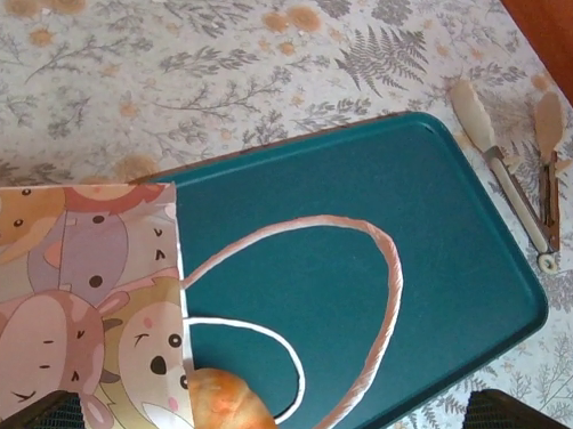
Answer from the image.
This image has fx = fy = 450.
Which way should the teal tray @ (396, 173) be pushed to move it toward the middle of the photo, right or left?
left
Where should a text box go to avoid covering the teal tray @ (396, 173), right or left?
left
